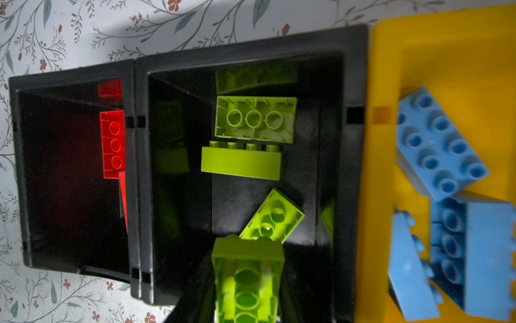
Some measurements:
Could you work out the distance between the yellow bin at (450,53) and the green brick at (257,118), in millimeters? 104 mm.
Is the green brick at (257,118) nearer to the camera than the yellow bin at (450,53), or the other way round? The yellow bin.
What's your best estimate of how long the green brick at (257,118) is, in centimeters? 6.3 cm.
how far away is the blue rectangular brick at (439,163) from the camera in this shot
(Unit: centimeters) 11.1 cm.
